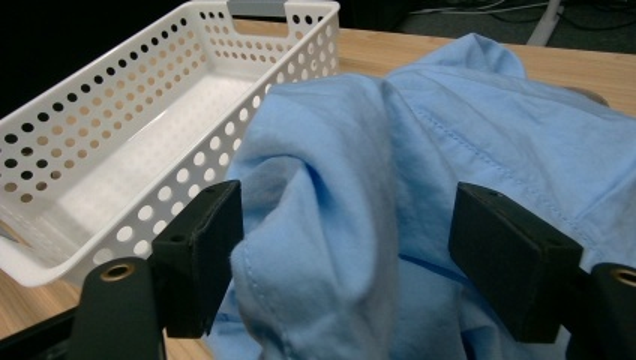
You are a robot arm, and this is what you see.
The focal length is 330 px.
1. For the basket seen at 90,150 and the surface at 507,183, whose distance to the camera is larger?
the basket seen at 90,150
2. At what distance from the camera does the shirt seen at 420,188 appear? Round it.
about 4 inches
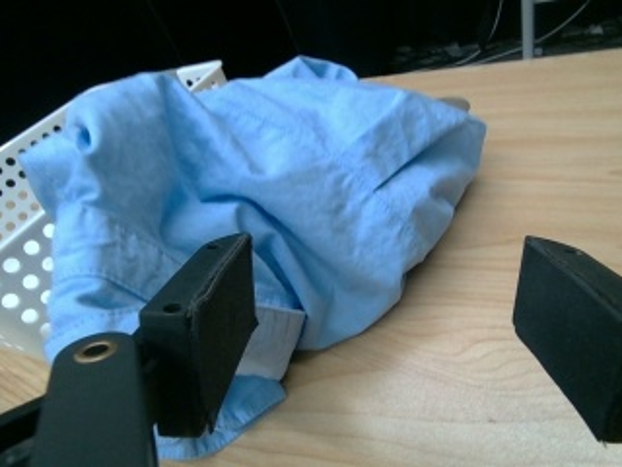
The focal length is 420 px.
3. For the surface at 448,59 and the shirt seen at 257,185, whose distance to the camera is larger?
the surface at 448,59
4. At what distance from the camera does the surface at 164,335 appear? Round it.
about 3 inches
